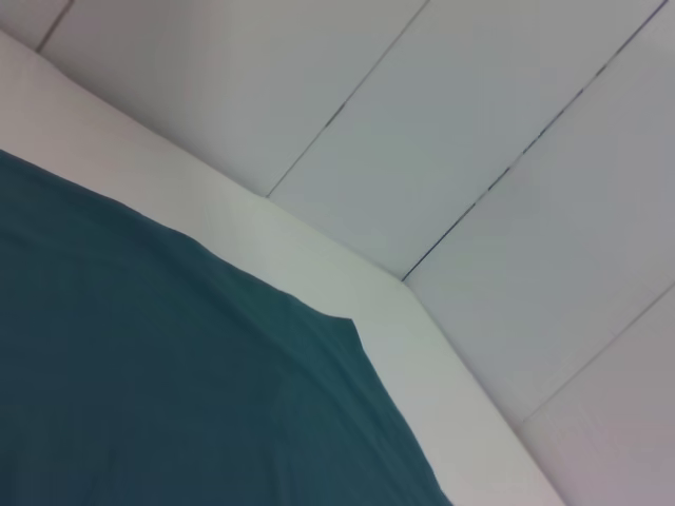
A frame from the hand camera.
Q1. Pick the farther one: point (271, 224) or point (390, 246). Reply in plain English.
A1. Seen from the camera, of point (271, 224) and point (390, 246) the further one is point (390, 246).

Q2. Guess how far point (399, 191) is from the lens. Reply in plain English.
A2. In camera coordinates, point (399, 191) has a depth of 114.2 cm.

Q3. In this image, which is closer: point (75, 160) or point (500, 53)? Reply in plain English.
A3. Comparing point (75, 160) and point (500, 53), the smaller distance from the camera belongs to point (75, 160).

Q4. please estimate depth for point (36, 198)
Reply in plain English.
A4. Measured from the camera, point (36, 198) is 53.5 cm away.

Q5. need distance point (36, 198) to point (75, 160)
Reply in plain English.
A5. Taking depth into account, point (36, 198) and point (75, 160) are 12.7 cm apart.

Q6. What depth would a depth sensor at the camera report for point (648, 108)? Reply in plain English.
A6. In this image, the depth of point (648, 108) is roughly 107.3 cm.

